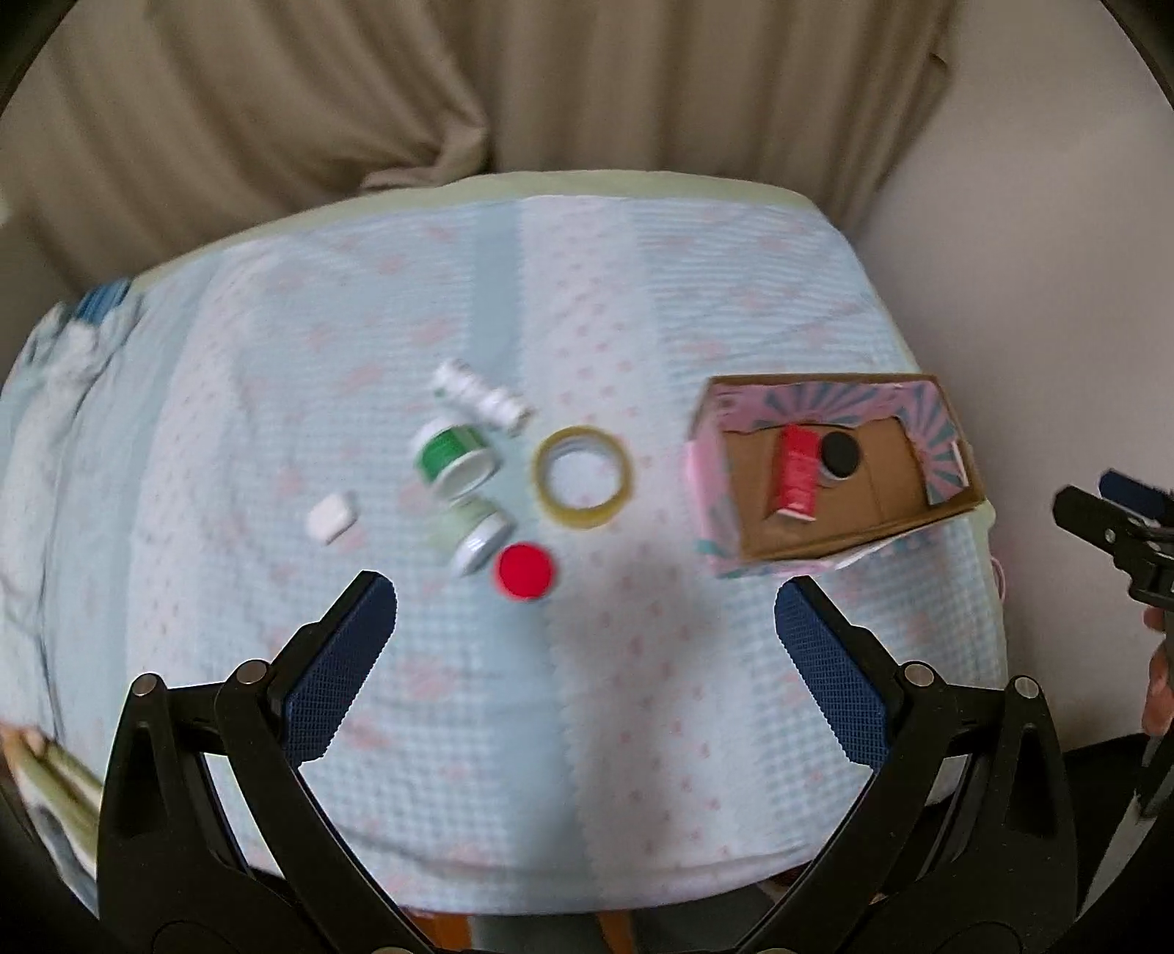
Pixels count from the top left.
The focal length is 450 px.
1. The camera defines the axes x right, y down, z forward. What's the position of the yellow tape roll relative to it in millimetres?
(-1, 22, 466)
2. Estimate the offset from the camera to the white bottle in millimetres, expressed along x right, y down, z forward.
(-108, -65, 460)
